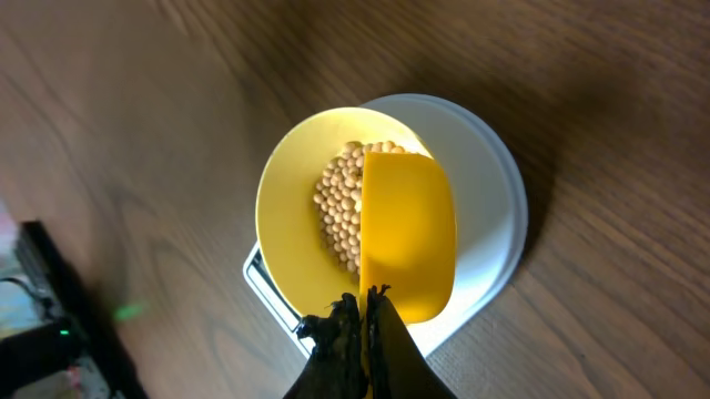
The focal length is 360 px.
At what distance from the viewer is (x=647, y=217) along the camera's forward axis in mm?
191

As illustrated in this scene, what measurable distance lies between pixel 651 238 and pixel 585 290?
0.144 ft

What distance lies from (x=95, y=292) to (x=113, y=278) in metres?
0.051

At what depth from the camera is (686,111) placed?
0.180m

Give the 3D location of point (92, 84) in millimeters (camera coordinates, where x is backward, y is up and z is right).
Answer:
(-441, 140, -320)

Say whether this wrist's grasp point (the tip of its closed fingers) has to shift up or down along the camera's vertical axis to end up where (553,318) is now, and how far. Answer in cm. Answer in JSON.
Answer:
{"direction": "down", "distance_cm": 3.8}

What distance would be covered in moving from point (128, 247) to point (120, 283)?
0.167 feet

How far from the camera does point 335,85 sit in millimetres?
277

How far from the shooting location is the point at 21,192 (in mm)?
558

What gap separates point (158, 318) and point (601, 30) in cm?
47.6

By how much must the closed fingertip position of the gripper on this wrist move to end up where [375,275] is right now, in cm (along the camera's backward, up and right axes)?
(-1.5, 1.1, 0.7)

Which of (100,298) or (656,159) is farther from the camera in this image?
(100,298)

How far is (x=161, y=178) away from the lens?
0.387 meters

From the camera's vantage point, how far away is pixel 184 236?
374 millimetres

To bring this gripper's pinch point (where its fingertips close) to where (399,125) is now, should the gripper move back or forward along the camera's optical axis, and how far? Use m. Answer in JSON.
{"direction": "forward", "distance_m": 0.069}

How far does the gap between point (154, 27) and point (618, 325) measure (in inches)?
18.56

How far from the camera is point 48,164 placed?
1.672ft

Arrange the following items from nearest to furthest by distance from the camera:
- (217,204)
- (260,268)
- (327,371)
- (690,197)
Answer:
(327,371) < (690,197) < (260,268) < (217,204)

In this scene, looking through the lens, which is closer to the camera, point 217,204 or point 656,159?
point 656,159

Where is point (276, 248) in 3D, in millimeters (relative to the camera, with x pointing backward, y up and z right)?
(-218, -31, -45)

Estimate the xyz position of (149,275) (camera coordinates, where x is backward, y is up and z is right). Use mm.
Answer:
(-410, -89, -232)

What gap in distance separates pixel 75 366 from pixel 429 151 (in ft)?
1.738

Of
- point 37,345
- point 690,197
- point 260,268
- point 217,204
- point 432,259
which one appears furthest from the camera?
point 37,345

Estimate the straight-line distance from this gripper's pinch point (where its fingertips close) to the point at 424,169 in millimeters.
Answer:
60

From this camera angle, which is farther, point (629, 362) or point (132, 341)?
point (132, 341)

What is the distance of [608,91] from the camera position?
195mm

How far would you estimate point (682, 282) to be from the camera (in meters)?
0.186
